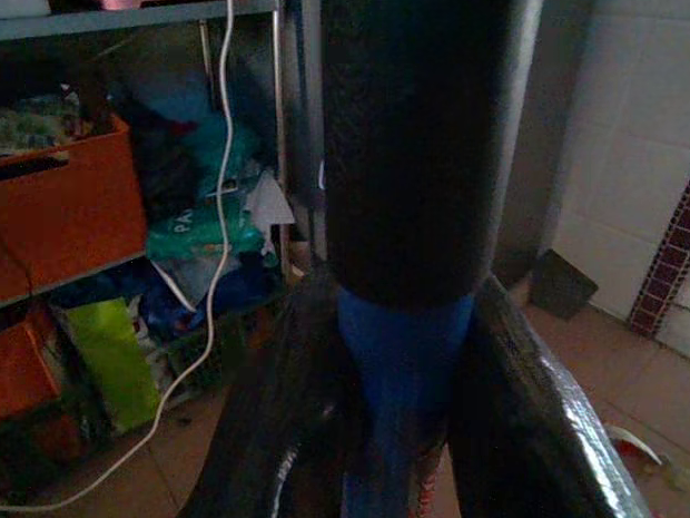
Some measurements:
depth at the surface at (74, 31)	0.582 meters.
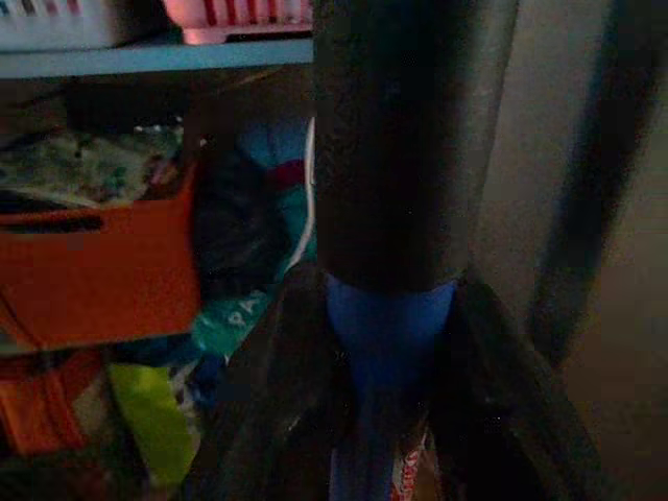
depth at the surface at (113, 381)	0.653 meters.
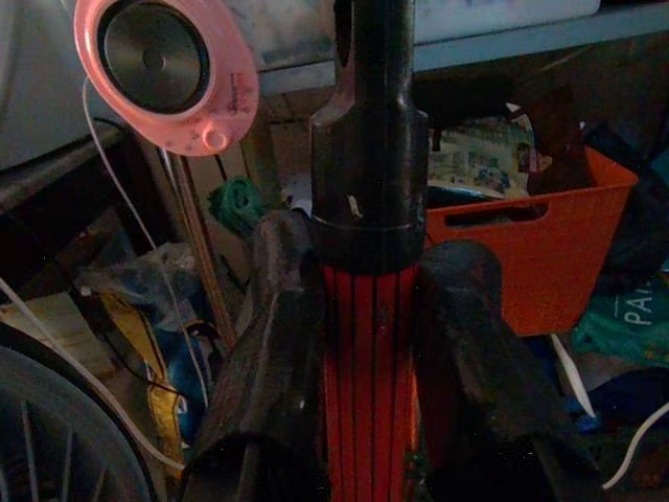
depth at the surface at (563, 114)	0.542 meters.
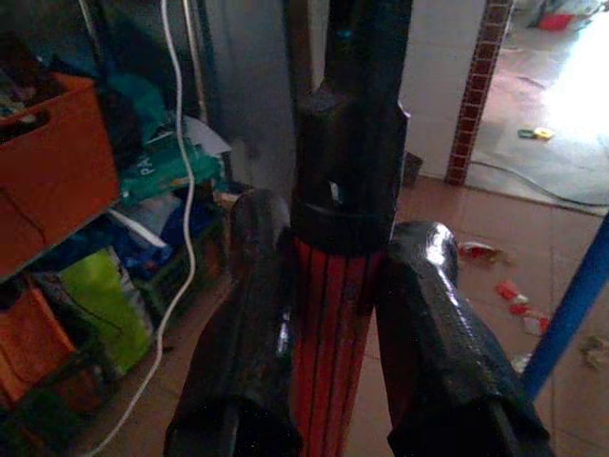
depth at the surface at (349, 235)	0.076 meters.
